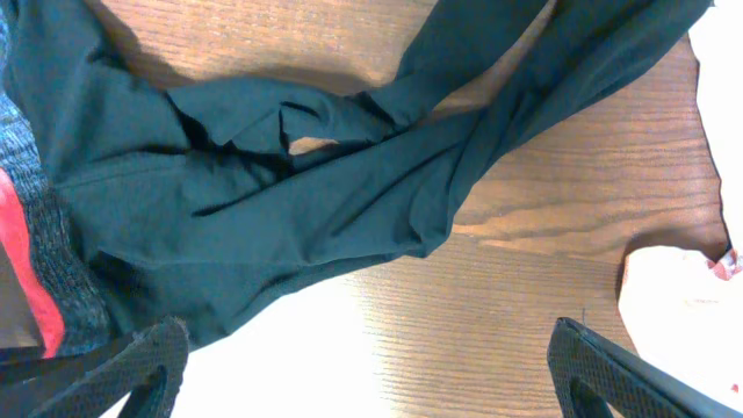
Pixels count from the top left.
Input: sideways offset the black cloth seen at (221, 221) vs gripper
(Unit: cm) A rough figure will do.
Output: Left 11 centimetres.
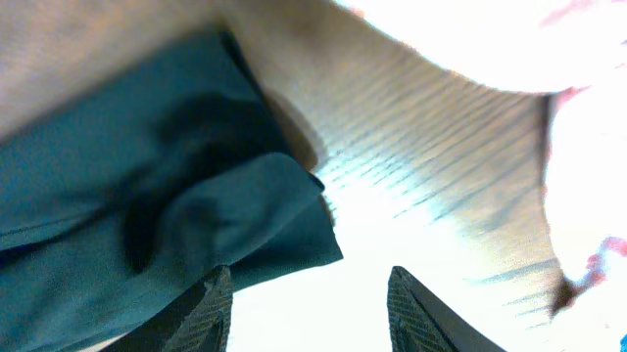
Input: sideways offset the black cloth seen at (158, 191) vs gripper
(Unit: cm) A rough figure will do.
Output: Left 8 centimetres.
